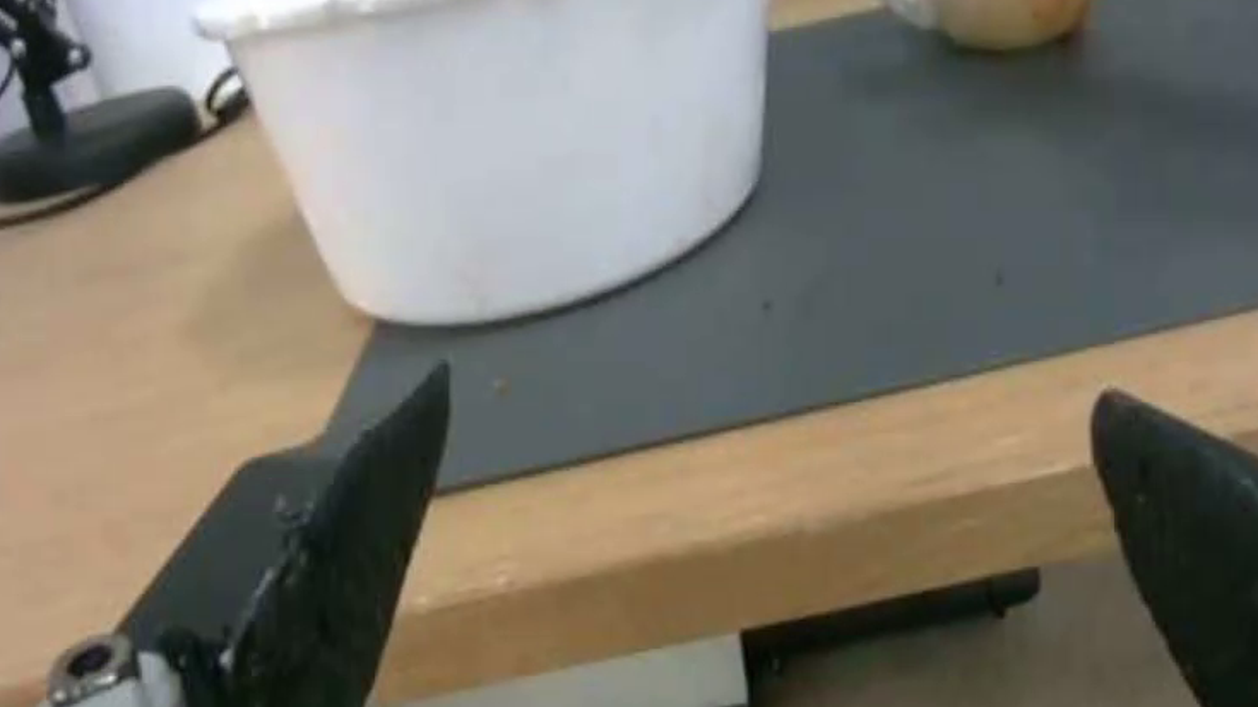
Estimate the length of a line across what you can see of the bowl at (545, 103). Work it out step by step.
True size ≈ 17.9 cm
Edges: (278, 156), (765, 60)
Apparent size = √((765 − 278)² + (156 − 60)²) = 496 px
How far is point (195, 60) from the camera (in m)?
0.81
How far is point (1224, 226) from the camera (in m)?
0.27
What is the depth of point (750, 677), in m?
1.17
